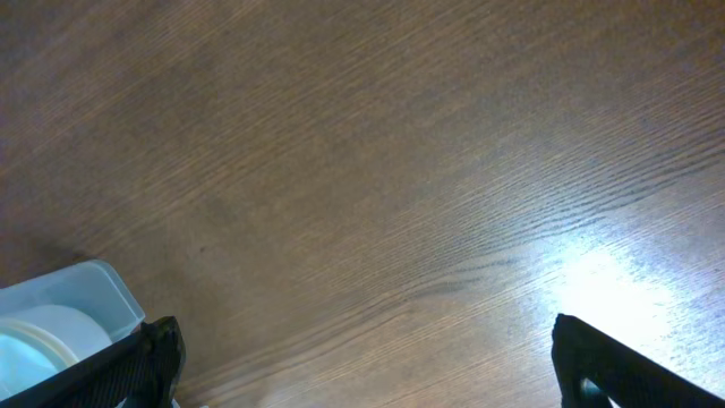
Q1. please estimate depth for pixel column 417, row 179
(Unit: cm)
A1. Roughly 29.2 cm.

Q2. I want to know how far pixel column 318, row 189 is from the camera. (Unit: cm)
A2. Roughly 29.9 cm.

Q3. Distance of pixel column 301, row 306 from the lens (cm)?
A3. Roughly 32.1 cm.

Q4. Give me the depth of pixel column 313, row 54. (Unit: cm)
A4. Roughly 27.9 cm.

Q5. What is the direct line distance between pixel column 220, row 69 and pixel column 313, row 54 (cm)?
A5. Roughly 7.4 cm.

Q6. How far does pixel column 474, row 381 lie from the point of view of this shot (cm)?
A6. Roughly 32.5 cm.

